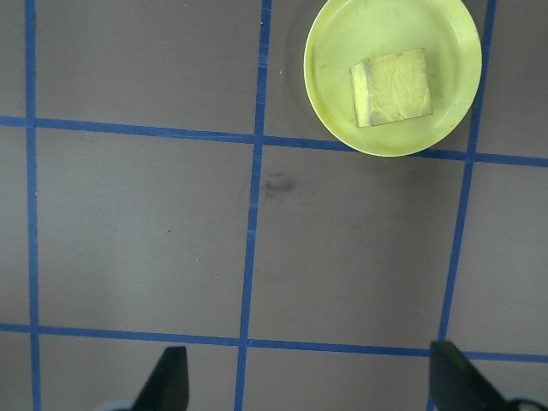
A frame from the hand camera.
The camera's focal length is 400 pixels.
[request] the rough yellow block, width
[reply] around 71 millimetres
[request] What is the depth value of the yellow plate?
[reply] around 412 millimetres
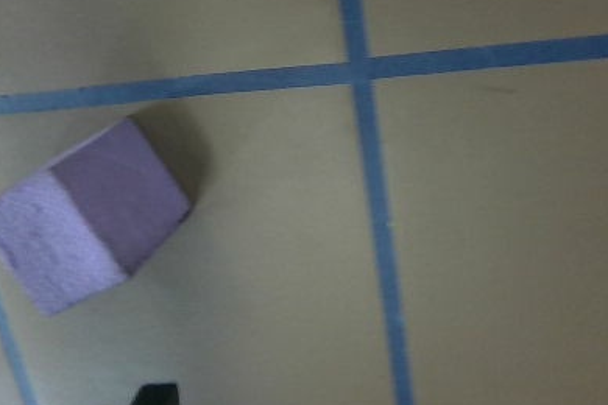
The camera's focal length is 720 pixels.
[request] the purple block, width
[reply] around 79 millimetres
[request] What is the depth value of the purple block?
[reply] around 296 millimetres
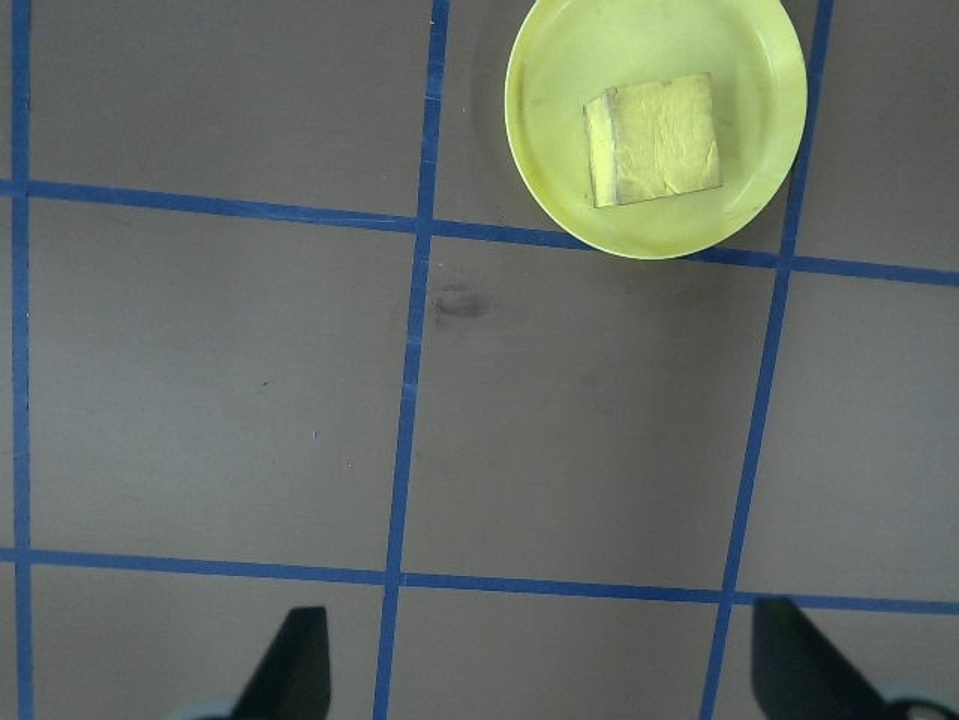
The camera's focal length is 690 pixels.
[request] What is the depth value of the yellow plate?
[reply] around 418 millimetres
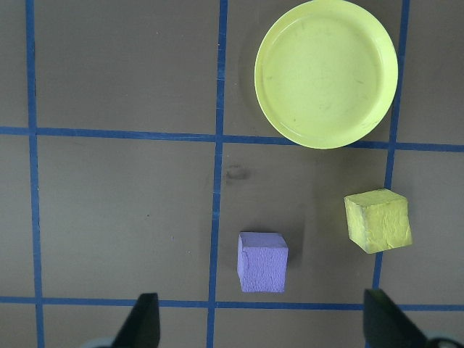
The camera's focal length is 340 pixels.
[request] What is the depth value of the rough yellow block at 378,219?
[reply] around 411 millimetres
